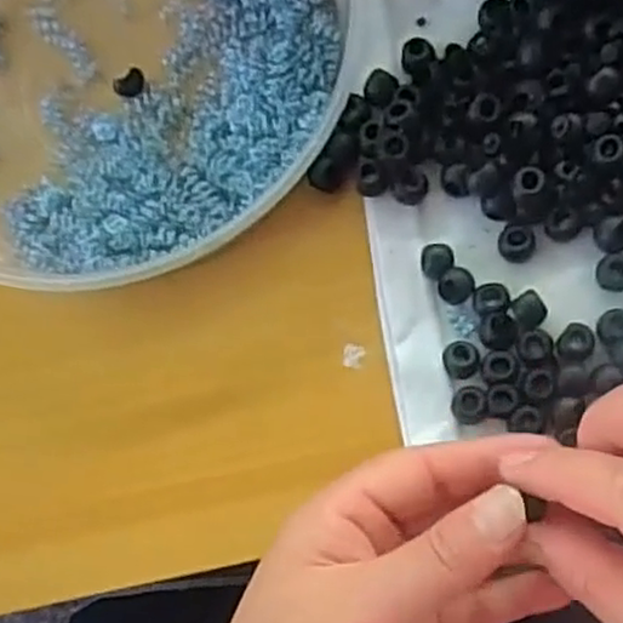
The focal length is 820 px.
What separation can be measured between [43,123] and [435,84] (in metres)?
0.180

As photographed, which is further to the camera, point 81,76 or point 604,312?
point 81,76

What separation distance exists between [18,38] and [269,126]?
137 mm

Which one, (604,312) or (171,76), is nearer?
(604,312)

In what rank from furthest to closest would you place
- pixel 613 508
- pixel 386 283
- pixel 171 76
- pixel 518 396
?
pixel 171 76 → pixel 386 283 → pixel 518 396 → pixel 613 508

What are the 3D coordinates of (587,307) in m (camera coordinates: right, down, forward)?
(0.115, -0.002, 0.334)

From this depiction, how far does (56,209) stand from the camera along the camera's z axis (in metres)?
0.381

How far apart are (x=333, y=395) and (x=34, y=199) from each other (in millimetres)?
157

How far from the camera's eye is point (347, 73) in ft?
1.158

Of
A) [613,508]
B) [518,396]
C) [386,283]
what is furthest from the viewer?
[386,283]

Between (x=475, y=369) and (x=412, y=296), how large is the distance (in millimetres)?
43

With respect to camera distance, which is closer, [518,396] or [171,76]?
[518,396]

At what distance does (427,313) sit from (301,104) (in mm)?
104

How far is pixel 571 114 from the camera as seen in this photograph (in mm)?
336

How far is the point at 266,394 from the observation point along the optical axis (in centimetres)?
37.0

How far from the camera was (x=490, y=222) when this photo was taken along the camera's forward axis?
356 millimetres

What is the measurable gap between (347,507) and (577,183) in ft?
0.541

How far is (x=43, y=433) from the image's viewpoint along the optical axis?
0.367m

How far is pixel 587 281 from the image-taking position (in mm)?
338

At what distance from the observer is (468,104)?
0.350 meters

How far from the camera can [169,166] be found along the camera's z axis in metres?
0.378

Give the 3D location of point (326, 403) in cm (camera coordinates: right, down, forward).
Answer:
(0.7, 4.2, 36.6)

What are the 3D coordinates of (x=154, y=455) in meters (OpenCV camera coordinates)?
(-0.067, 0.064, 0.365)
